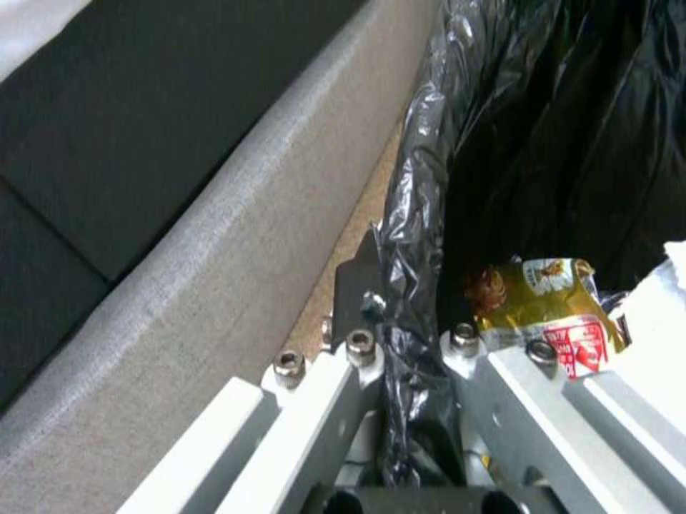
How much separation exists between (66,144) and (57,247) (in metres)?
0.055

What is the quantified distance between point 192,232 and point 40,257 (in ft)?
0.322

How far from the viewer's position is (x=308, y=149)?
0.367m

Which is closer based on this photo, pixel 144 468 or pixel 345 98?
pixel 144 468

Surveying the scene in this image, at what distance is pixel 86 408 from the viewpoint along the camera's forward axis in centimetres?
25.7

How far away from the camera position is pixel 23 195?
216 millimetres

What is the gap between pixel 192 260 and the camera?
28.4cm

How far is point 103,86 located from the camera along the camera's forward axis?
0.755 feet

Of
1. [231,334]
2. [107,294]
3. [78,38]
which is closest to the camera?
[78,38]

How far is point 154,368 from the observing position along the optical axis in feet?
0.936

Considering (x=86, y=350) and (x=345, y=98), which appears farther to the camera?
(x=345, y=98)

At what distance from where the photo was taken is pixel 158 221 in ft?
0.931

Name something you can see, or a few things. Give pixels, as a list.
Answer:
- yellow wrapper (544, 299)
- black bag (415, 235)

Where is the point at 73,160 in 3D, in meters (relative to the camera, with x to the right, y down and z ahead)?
(-0.180, -0.050, 0.230)

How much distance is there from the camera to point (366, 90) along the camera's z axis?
1.436 feet

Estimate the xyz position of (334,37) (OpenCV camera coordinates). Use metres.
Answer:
(-0.008, -0.184, 0.382)

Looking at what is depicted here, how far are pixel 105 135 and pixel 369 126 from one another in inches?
12.25

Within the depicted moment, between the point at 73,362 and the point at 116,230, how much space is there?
0.254ft
